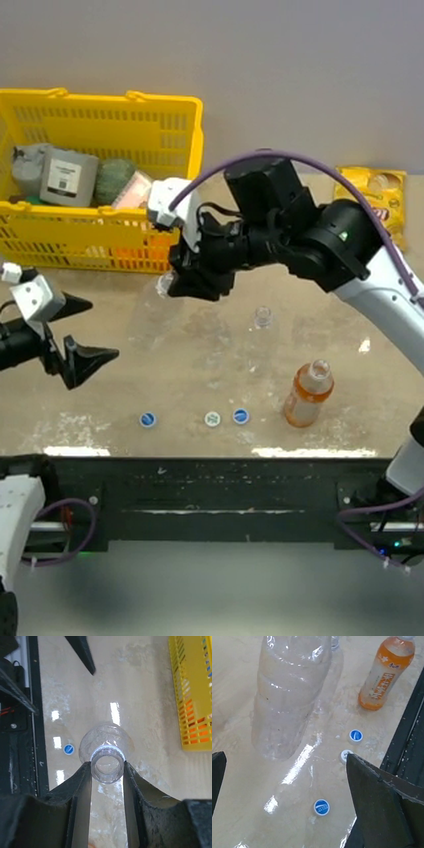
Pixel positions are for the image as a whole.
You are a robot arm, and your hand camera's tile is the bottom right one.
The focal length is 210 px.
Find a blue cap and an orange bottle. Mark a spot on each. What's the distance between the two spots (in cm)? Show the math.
Blue cap: at (321, 806), depth: about 38.7 cm
Orange bottle: at (386, 673), depth: about 39.8 cm
Offset across the image: about 28.2 cm
Depth offset = 39.8 - 38.7 = 1.1 cm
Total distance = sqrt(offset across the image^2 + depth offset^2) = sqrt(28.2^2 + 1.1^2) = 28.2 cm
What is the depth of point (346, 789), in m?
0.419
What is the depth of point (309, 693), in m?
0.185
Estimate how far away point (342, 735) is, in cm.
48.0
